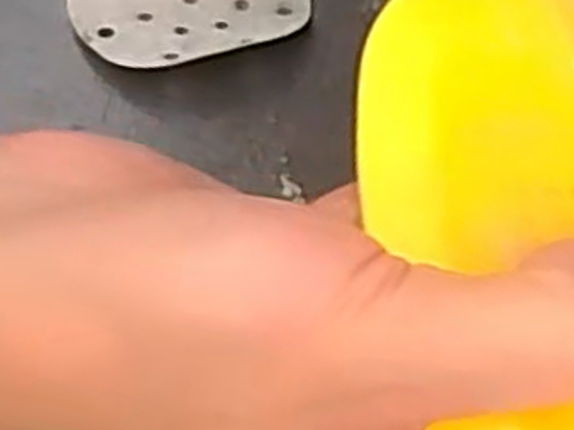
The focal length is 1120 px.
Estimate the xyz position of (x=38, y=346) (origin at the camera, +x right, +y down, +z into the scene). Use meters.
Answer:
(-0.036, 0.019, 0.162)

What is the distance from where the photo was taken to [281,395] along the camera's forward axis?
165 millimetres

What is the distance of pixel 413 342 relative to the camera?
0.541ft

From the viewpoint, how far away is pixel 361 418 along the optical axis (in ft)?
0.551

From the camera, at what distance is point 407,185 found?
0.197 meters

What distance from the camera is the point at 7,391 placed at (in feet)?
0.544

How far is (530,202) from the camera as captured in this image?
0.200 metres

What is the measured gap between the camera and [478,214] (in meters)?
0.198

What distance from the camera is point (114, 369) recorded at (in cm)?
16.3

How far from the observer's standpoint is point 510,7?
0.208 m
